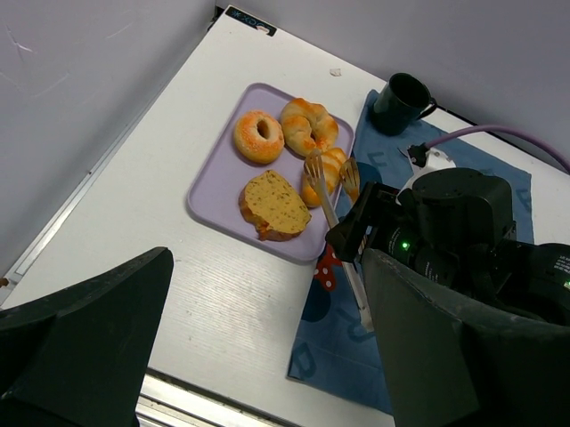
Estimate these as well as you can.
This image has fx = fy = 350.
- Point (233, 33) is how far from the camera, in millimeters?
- 706mm
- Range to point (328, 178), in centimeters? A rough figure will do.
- 57cm
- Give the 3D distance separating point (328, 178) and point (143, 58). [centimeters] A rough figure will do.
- 35cm
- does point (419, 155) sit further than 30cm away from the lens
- yes
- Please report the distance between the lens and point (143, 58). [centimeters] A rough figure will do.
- 55cm
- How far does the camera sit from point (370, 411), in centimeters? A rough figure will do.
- 46cm
